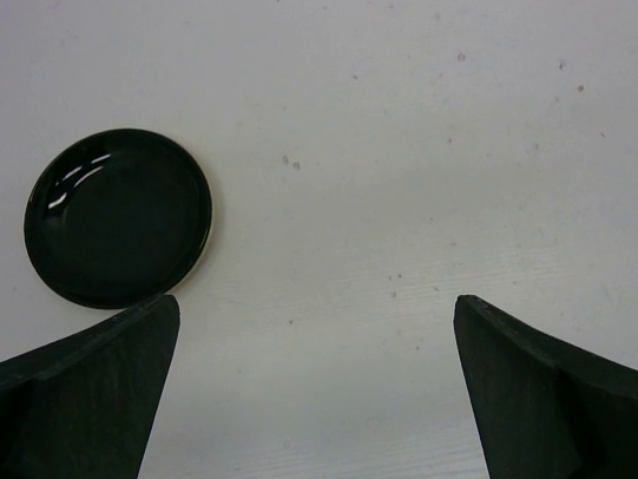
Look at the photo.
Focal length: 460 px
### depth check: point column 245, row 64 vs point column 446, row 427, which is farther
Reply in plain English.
Point column 245, row 64 is the farther one.

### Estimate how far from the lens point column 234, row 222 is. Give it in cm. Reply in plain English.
Around 38.6 centimetres.

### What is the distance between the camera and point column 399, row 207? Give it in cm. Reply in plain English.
38.2 centimetres.

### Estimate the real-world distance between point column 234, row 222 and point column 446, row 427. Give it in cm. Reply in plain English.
Looks like 23.3 centimetres.

